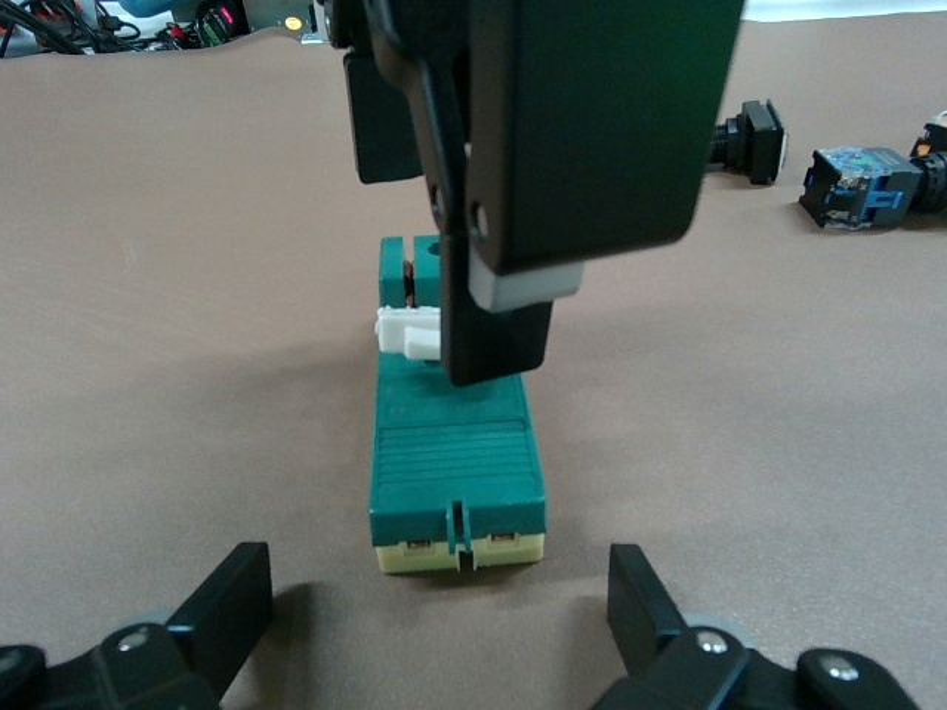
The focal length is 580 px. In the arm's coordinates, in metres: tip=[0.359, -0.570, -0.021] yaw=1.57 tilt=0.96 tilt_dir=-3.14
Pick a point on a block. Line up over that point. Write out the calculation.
Block: at (452, 459)
Where the gripper would land: (442, 578)
Gap right in the picture ~ 0.005 m
Gap up in the picture ~ 0.011 m
Picture right, in the arm's axes = (cos(yaw), sin(yaw)) = (cos(1.57), sin(1.57)) = (0.001, 1.000)
Picture up, in the arm's axes = (-sin(yaw), cos(yaw)) = (-1.000, 0.001)
Move = gap right * picture right + gap up * picture up = 0.005 * (0.001, 1.000) + 0.011 * (-1.000, 0.001) = (-0.011, 0.005) m
Target = tip + move = (0.359, -0.570) + (-0.011, 0.005) = (0.348, -0.565) m
Distance to move = sqrt((-0.011)**2 + 0.005**2) = 0.012 m
Lined up before the move (within 0.02 m)? 0.012 < 0.02, so yes
